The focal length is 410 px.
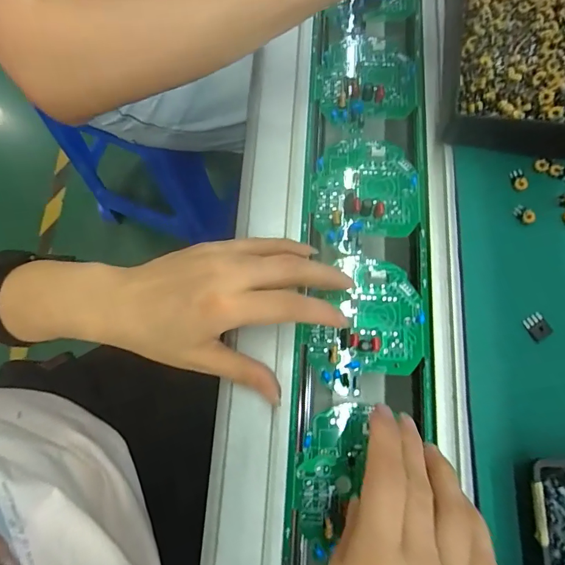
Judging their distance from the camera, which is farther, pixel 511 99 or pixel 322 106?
pixel 322 106

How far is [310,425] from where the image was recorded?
27.5 centimetres

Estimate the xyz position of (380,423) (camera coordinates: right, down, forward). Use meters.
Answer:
(0.052, 0.076, 0.219)

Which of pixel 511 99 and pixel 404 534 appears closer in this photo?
pixel 404 534

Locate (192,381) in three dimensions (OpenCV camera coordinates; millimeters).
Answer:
(-114, 125, 517)

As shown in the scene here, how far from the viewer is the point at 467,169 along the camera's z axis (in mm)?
313

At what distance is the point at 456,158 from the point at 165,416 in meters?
0.428

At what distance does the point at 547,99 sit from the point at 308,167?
0.173 metres

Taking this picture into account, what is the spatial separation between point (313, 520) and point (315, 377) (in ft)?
0.288

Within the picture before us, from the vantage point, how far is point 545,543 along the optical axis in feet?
0.725

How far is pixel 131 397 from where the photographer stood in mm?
503

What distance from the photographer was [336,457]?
0.268 meters

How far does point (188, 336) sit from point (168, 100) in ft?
1.335

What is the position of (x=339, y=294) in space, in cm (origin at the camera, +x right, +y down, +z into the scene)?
(4.1, 0.9, 29.3)

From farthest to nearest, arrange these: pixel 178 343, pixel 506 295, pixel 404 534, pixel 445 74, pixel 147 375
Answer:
pixel 147 375 > pixel 445 74 > pixel 506 295 > pixel 178 343 > pixel 404 534

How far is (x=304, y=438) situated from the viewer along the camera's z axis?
10.72 inches

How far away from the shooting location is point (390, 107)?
342 millimetres

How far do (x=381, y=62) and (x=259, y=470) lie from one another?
1.109 ft

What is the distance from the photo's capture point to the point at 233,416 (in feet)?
0.880

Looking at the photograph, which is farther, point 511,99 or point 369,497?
point 511,99

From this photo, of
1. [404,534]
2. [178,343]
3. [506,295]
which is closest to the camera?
[404,534]

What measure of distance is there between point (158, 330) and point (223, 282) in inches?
2.03

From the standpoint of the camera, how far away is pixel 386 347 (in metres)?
0.287
